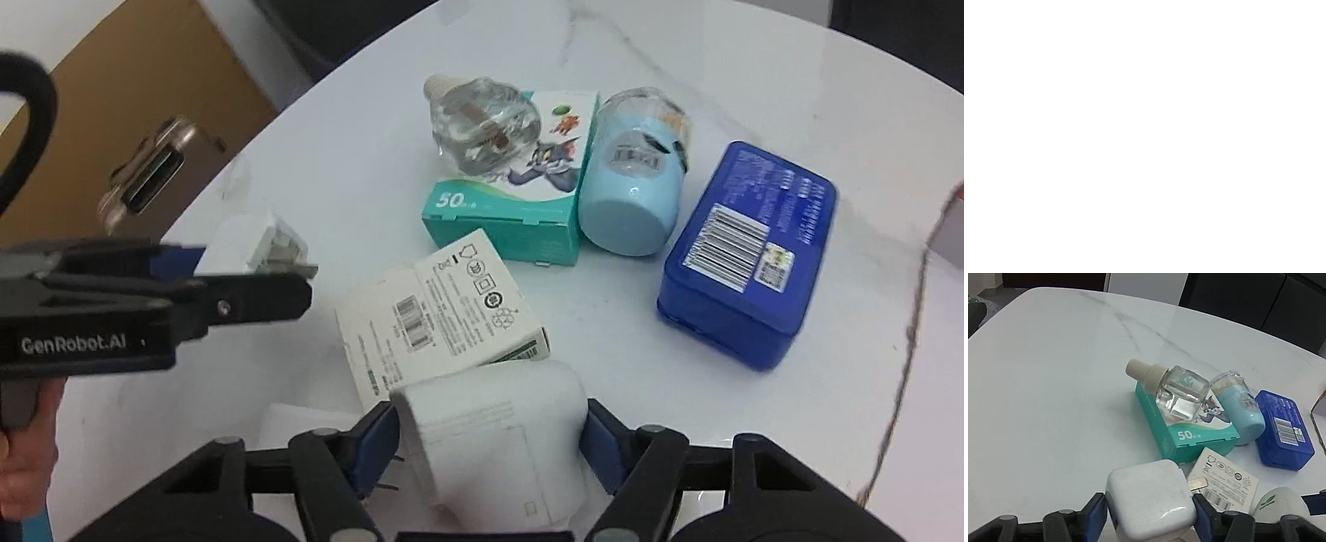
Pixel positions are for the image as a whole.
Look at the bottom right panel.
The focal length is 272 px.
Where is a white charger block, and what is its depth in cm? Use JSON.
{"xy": [1150, 502], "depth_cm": 12.8}
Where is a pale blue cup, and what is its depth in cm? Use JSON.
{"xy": [1241, 407], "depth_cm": 25.6}
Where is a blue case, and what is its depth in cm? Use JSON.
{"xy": [1283, 430], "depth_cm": 26.6}
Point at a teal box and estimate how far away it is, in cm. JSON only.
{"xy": [1178, 430], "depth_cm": 23.1}
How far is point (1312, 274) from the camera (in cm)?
97.1
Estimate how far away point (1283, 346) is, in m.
0.501
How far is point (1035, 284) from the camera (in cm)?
185.5
